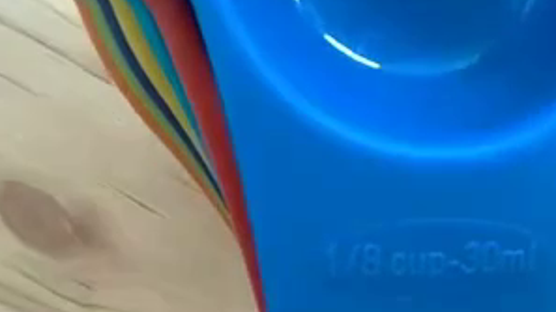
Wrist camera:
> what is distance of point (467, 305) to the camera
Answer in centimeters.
6.8 cm.
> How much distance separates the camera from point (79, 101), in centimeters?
18.9 cm.
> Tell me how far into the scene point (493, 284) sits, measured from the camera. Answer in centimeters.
6.7 cm.
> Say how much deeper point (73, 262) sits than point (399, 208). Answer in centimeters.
12.8 cm.
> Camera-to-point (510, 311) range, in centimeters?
6.9 cm.
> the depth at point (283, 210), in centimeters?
6.5 cm.
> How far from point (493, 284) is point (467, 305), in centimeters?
0.4 cm.
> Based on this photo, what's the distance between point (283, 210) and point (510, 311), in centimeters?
3.0 cm.
